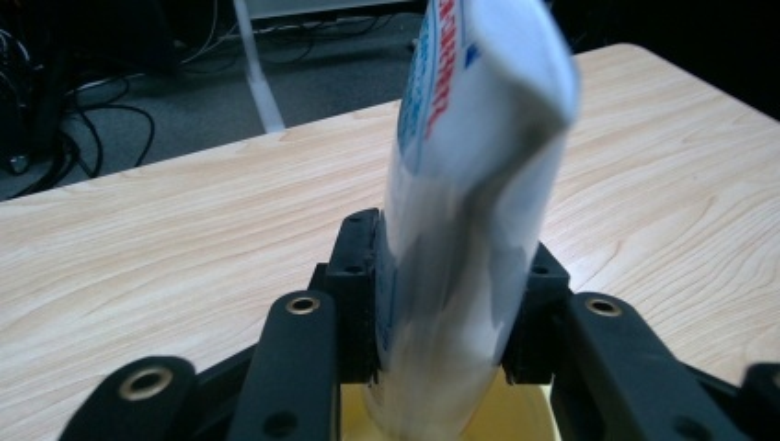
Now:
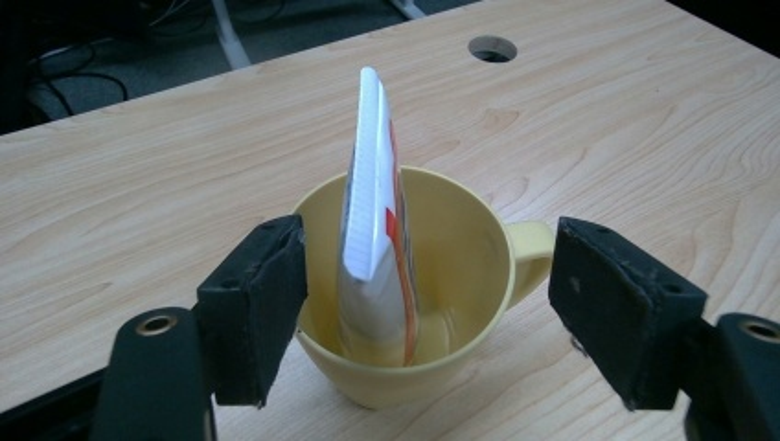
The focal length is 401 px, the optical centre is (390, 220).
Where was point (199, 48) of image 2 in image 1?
[227, 85]
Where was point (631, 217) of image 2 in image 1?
[673, 327]
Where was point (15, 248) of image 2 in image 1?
[13, 328]
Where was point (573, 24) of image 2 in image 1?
[603, 100]
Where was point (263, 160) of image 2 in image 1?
[280, 238]
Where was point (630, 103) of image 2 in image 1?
[666, 191]
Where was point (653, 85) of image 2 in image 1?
[691, 171]
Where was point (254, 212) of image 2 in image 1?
[266, 298]
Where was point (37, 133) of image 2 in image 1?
[55, 196]
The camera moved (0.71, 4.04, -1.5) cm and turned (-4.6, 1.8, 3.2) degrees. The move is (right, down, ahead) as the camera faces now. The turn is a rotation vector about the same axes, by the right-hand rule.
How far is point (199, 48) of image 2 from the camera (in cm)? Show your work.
Same point in image 1: (227, 85)
Lens distortion: small
With the camera's turn undone = (227, 85) rotated by (4.6, -1.8, -3.2) degrees = (198, 56)
Parallax in y = 56 - 48 = 8 px, too small to triangulate
Depth by eye: about 149.9 cm
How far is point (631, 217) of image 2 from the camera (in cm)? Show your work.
Same point in image 1: (673, 327)
Lens distortion: small
With the camera's turn undone = (673, 327) rotated by (4.6, -1.8, -3.2) degrees = (655, 276)
Parallax in y = 276 - 217 = 59 px
Pixels from centre = 276 - 220 = 56 px
Depth = (focal length * move down - pixels from centre * move ahead) / parallax = (401 * 4.04 - 56 * (-1.5)) / 59 = (1620.04 - (-84)) / 59 = 1704.04 / 59 = 28.9 cm
